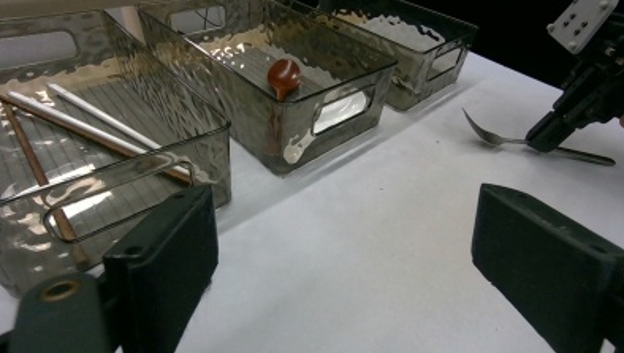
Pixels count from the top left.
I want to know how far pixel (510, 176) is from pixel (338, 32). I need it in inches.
About 9.5 in.
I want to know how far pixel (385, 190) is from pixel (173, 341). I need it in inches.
About 10.3 in.
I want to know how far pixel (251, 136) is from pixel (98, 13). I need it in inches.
About 8.6 in.
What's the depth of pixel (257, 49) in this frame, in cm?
I'd estimate 50.0 cm.
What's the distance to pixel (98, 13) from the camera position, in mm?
Looks like 362 mm.
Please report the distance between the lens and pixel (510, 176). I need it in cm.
Depth: 35.0 cm.
